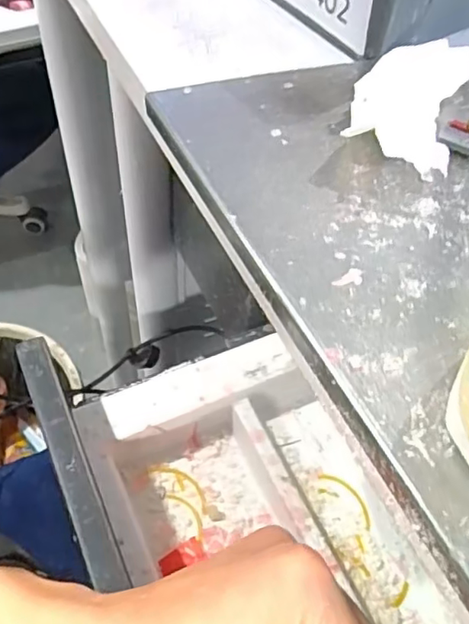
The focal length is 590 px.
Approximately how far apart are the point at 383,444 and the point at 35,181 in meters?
1.425

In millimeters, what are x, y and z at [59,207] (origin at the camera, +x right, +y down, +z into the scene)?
(-436, -261, 1468)

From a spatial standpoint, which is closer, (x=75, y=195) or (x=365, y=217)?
(x=365, y=217)

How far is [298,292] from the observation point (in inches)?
8.82

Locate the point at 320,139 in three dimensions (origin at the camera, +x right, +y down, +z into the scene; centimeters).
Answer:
(4.0, -8.0, 27.5)

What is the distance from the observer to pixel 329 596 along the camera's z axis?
191 mm

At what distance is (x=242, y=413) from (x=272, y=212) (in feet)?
0.480

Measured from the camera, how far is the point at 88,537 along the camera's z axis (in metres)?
0.250

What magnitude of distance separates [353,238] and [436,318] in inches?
1.84

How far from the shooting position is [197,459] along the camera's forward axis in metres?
0.361

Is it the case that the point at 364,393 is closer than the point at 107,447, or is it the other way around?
the point at 364,393

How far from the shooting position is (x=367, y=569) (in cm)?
32.6

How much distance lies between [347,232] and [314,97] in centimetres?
9.5

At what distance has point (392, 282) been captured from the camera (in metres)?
0.226

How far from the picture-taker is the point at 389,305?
0.220 meters

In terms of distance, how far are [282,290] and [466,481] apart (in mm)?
92

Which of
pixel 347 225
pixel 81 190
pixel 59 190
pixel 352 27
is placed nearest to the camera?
pixel 347 225

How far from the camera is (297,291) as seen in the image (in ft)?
0.738

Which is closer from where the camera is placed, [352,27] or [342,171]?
[342,171]

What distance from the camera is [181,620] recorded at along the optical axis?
18.4 cm

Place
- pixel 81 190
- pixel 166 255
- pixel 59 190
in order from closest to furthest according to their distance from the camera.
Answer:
pixel 166 255
pixel 81 190
pixel 59 190

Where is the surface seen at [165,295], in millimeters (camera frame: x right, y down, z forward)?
(-68, -16, 577)

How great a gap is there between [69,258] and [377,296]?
3.903 ft
